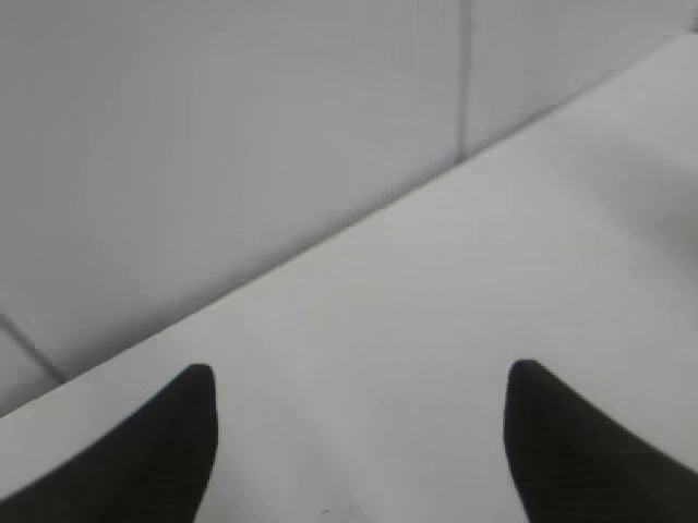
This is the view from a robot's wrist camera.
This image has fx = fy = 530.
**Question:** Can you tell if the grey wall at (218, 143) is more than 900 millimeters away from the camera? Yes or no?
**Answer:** no

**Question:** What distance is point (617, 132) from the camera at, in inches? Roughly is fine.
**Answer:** 23

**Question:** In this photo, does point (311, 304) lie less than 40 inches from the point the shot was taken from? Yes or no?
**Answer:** yes

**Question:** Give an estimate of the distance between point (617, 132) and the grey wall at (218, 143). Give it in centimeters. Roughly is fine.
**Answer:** 44

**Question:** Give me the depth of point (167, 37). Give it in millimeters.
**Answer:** 326

